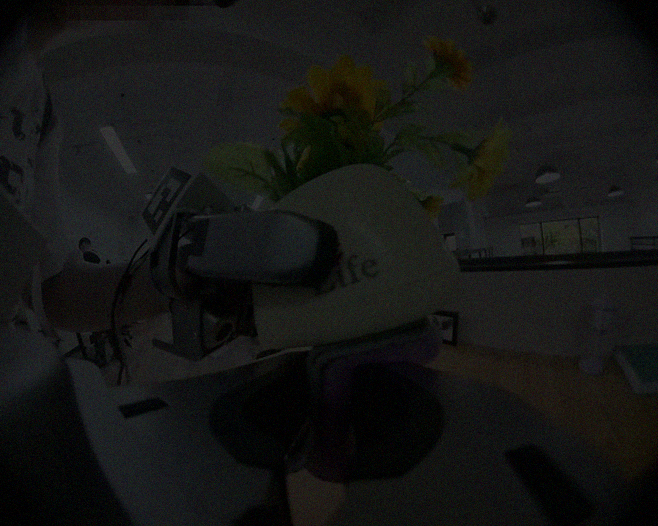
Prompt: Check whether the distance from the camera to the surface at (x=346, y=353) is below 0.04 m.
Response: no

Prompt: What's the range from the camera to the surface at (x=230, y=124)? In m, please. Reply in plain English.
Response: 2.15 m from the camera.

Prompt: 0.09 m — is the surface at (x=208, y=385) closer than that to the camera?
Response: yes

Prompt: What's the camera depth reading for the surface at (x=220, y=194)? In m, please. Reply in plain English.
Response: Depth: 0.12 m.

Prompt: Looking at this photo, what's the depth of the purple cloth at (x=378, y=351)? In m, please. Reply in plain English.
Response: 0.07 m.

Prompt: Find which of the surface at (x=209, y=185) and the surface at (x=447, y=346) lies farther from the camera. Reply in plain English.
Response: The surface at (x=447, y=346) sits farther back.

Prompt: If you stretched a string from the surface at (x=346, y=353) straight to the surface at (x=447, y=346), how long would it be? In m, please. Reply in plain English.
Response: Just about 0.56 m.

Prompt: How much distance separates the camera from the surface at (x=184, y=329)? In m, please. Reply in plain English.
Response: About 0.10 m from the camera.

